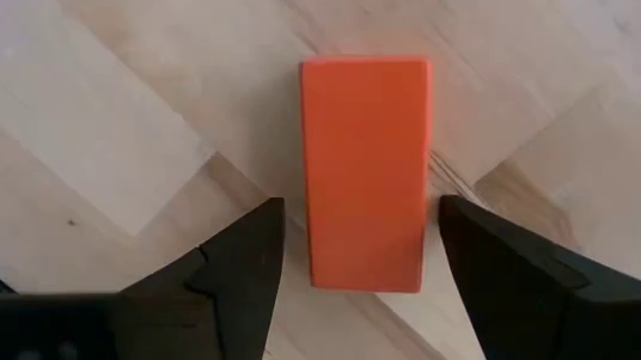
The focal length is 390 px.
Prompt: what move, relative to the hand itself, reaches the red-orange bar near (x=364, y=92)
A. left 4mm, down 39mm and back 20mm B. left 4mm, up 39mm and back 20mm
Response: B. left 4mm, up 39mm and back 20mm

